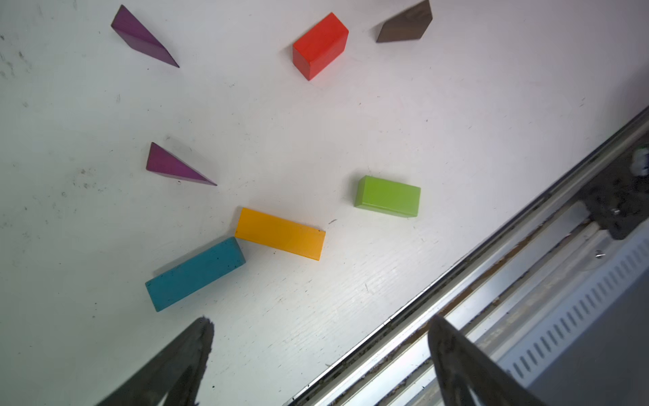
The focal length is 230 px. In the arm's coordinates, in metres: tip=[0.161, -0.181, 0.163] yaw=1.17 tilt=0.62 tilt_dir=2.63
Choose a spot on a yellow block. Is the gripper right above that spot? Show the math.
Yellow block: at (280, 233)
Where the gripper would land: (310, 272)
Error right in the picture ≈ -0.032 m
Error up in the picture ≈ 0.039 m
Picture right, in the arm's axes = (cos(yaw), sin(yaw)) = (cos(1.17), sin(1.17)) = (0.390, 0.921)
Picture up, in the arm's axes = (-sin(yaw), cos(yaw)) = (-0.921, 0.390)
Move = error right * picture right + error up * picture up = -0.032 * (0.390, 0.921) + 0.039 * (-0.921, 0.390) = (-0.048, -0.014) m
New position = tip + move = (0.161, -0.181) + (-0.048, -0.014) = (0.113, -0.195) m
Distance to move = sqrt((-0.048)^2 + (-0.014)^2) = 0.050 m
Lined up (within 0.02 m)? 0.050 >= 0.02, so no
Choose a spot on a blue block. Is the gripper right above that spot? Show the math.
Blue block: at (195, 274)
Where the gripper would land: (310, 272)
Error right in the picture ≈ -0.113 m
Error up in the picture ≈ 0.002 m
Picture right, in the arm's axes = (cos(yaw), sin(yaw)) = (cos(1.17), sin(1.17)) = (0.390, 0.921)
Picture up, in the arm's axes = (-sin(yaw), cos(yaw)) = (-0.921, 0.390)
Move = error right * picture right + error up * picture up = -0.113 * (0.390, 0.921) + 0.002 * (-0.921, 0.390) = (-0.046, -0.103) m
New position = tip + move = (0.161, -0.181) + (-0.046, -0.103) = (0.115, -0.284) m
Distance to move = sqrt((-0.046)^2 + (-0.103)^2) = 0.113 m
Lined up (within 0.02 m)? 0.113 >= 0.02, so no
